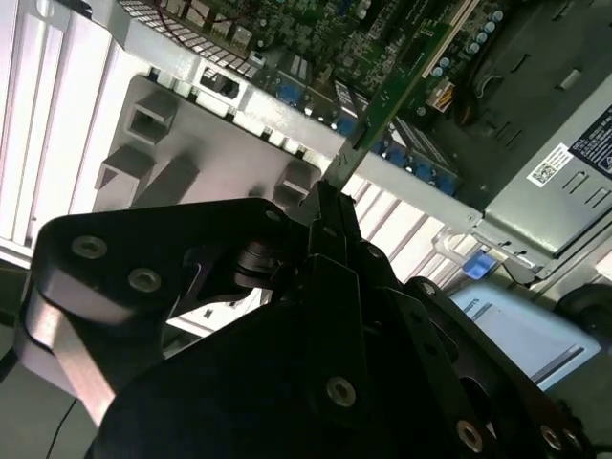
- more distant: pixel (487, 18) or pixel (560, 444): pixel (487, 18)
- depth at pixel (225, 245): 4in
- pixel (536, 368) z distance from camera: 21in
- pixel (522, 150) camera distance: 9in
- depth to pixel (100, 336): 3in
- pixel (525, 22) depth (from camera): 11in
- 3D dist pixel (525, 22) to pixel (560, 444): 12in
